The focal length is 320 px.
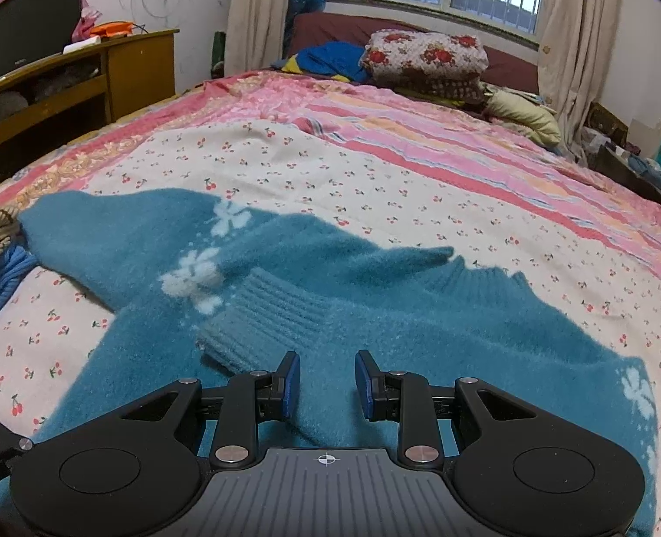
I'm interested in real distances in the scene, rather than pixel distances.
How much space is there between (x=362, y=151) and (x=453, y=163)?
169 millimetres

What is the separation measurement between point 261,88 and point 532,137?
116.7cm

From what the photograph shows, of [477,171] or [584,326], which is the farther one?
[477,171]

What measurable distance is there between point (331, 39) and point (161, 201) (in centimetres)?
188.3

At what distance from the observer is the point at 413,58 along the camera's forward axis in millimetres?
1224

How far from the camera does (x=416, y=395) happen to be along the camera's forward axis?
0.258 feet

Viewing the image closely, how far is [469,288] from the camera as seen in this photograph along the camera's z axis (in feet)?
0.873

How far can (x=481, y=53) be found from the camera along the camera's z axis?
44.95 inches

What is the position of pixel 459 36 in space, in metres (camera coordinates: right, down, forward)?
(0.627, -1.146, 1.194)

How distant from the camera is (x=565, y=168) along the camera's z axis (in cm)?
67.7

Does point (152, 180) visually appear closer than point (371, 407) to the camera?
No

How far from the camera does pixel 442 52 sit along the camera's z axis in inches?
46.46

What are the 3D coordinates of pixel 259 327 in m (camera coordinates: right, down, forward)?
(-0.046, 0.038, 0.203)

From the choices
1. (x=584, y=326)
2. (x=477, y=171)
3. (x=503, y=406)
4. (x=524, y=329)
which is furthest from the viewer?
(x=477, y=171)

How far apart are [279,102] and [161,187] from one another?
45.4 centimetres

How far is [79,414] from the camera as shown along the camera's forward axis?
13.4 cm

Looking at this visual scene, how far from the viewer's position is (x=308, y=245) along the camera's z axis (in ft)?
0.902
